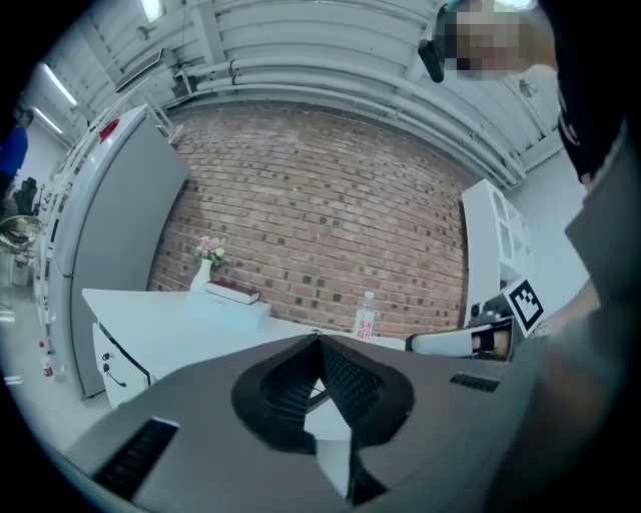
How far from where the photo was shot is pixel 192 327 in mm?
348

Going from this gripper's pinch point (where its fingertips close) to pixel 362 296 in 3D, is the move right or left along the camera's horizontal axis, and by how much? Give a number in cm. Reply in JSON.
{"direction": "right", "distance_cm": 22.0}

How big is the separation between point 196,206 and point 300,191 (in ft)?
2.323

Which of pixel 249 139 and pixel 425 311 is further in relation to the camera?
pixel 249 139

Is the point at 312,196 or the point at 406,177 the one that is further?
the point at 406,177

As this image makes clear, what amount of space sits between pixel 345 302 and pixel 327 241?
34.9cm

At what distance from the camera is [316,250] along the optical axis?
833 millimetres

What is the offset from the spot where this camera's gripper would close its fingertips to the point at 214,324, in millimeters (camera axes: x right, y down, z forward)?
(-376, 187, 323)

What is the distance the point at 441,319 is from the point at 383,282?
0.542 m

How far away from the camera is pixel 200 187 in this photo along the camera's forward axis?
838 millimetres

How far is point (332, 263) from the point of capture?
828 millimetres

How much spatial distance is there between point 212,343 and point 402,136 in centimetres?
190.4

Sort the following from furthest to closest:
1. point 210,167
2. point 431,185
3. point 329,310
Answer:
point 431,185, point 210,167, point 329,310

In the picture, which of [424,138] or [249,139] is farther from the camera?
[424,138]

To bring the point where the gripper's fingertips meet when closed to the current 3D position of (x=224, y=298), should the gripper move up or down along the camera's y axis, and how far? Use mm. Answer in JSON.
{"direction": "down", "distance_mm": 134}

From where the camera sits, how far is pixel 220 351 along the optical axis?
0.295m

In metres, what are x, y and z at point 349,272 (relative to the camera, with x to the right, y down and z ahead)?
(0.155, 0.095, 0.828)

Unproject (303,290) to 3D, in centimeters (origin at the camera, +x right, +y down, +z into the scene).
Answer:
(-9.1, 18.7, 78.7)

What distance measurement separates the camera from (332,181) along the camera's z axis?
926 mm

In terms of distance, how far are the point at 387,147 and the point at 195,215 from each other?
153.5 cm

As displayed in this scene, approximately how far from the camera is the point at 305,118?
3.410 ft

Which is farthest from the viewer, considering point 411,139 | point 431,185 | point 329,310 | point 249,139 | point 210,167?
point 411,139

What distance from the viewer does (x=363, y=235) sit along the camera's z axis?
87.5cm

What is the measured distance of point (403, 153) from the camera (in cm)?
106.1

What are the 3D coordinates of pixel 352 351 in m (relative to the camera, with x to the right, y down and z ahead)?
(0.019, 0.058, 0.081)

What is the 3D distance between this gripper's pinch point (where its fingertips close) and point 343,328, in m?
0.750

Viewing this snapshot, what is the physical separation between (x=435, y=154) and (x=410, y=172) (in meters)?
0.557
